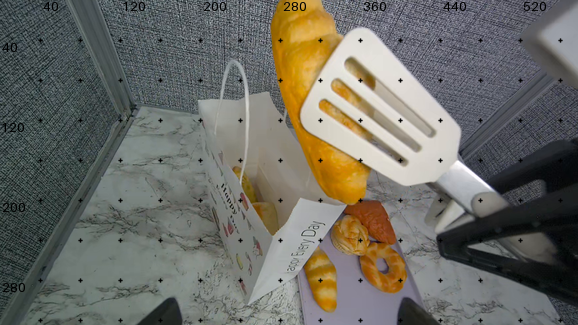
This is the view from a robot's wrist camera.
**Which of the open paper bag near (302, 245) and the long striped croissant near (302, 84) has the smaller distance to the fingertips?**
the long striped croissant

